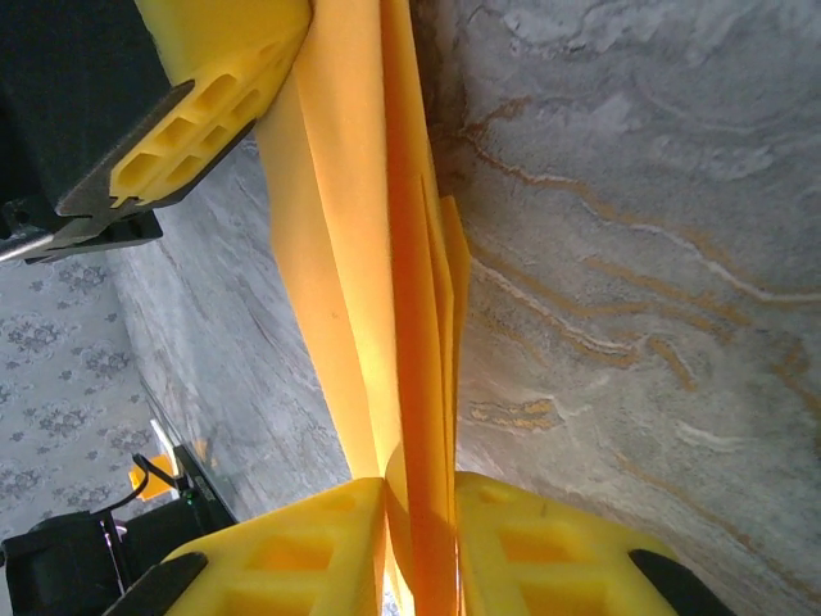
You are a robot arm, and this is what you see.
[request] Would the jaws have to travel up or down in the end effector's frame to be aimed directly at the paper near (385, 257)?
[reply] up
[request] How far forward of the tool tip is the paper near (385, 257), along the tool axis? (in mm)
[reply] 18 millimeters
